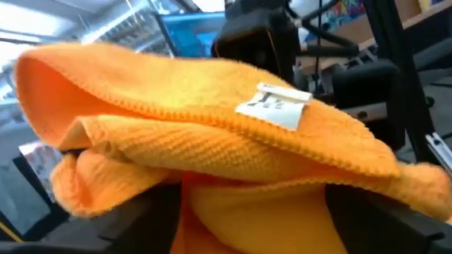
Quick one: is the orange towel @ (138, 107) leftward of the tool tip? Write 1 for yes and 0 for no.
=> 1
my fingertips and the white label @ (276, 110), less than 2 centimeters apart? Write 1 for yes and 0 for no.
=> 0
